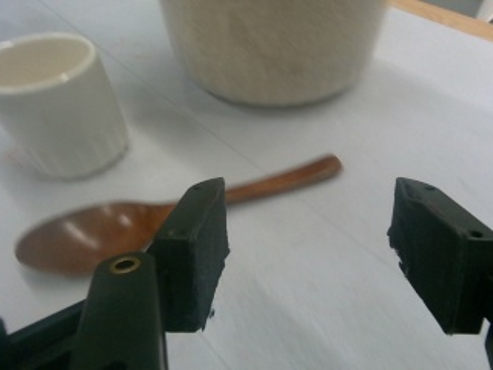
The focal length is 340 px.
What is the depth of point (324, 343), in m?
0.15
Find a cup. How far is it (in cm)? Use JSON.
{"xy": [40, 100], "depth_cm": 17.0}
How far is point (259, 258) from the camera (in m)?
0.18
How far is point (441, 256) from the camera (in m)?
0.08
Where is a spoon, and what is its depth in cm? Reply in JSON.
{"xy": [103, 230], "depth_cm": 18.3}
